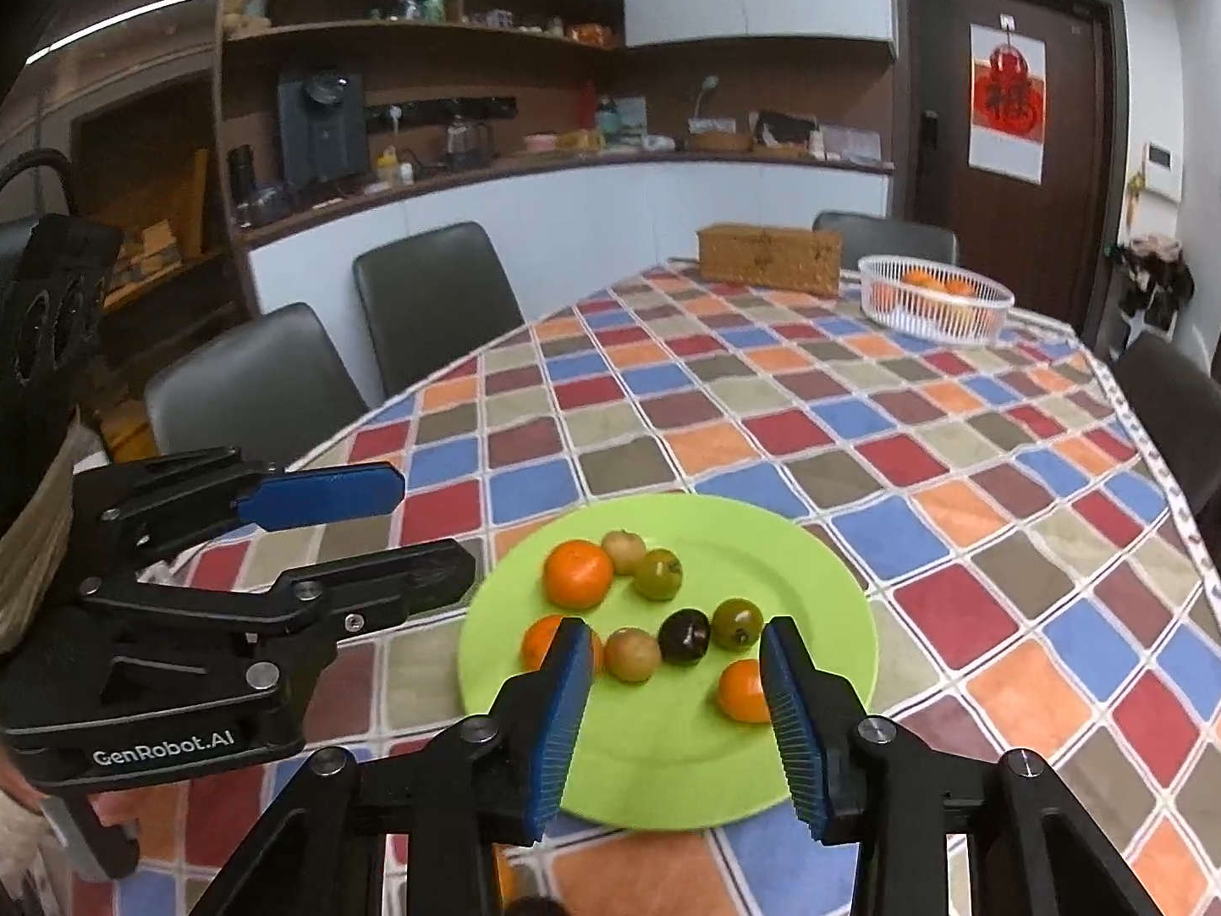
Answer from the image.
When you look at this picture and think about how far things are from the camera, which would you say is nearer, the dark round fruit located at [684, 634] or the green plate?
green plate
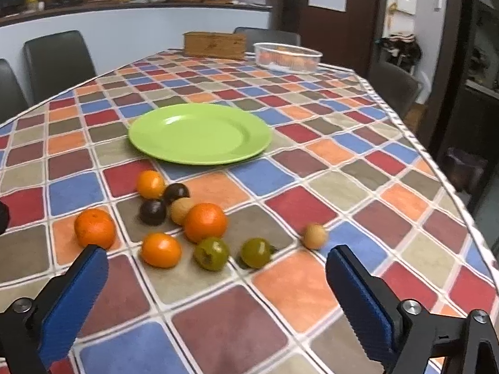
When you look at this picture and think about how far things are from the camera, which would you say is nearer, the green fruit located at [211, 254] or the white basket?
green fruit
